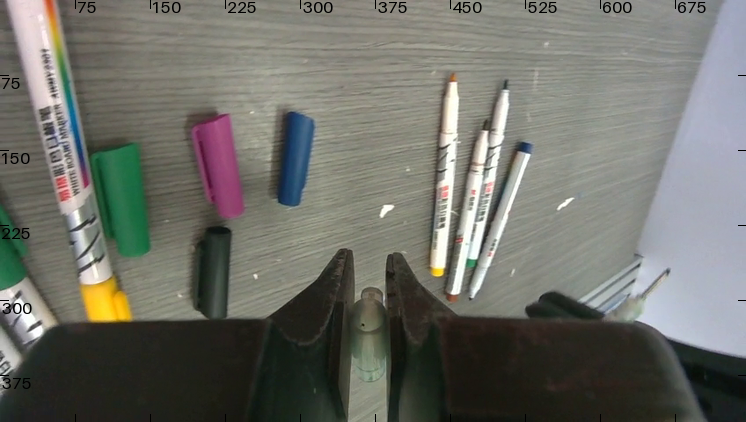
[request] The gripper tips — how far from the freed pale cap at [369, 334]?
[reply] 4.3 centimetres
